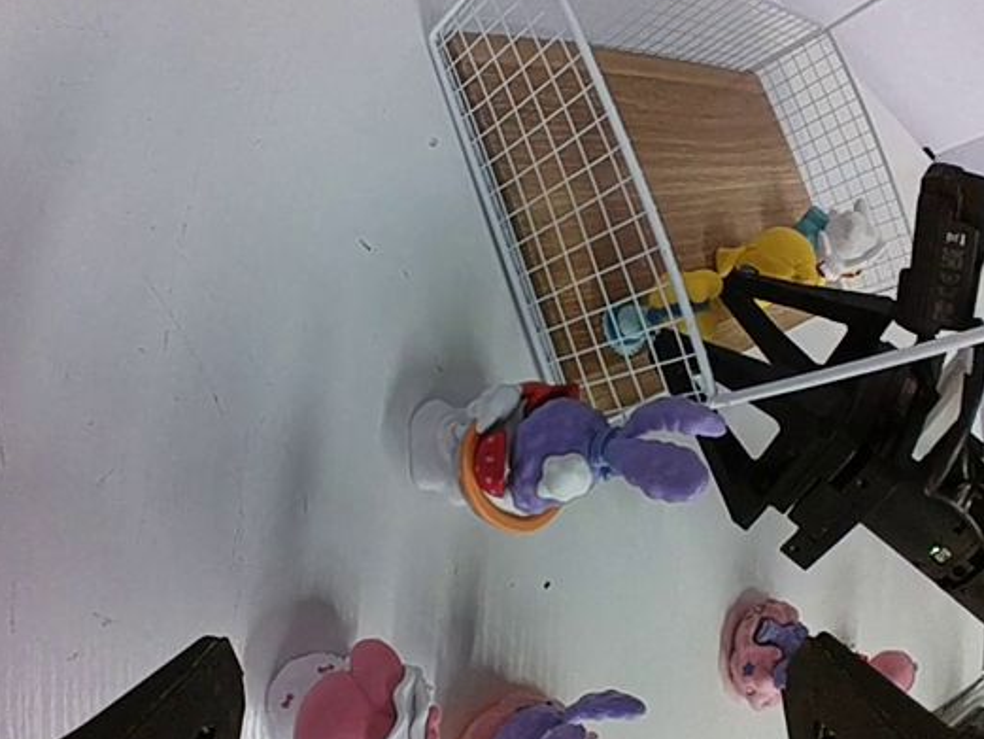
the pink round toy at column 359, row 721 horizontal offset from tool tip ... left 1.7 in
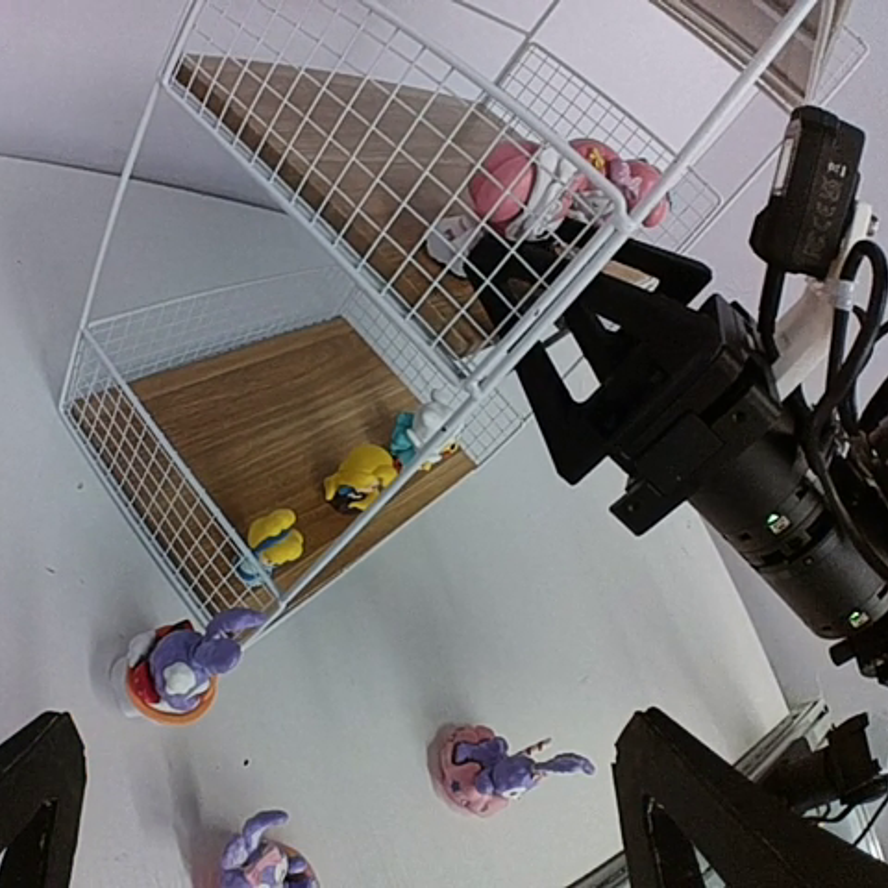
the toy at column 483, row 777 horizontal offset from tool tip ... right 3.1 in
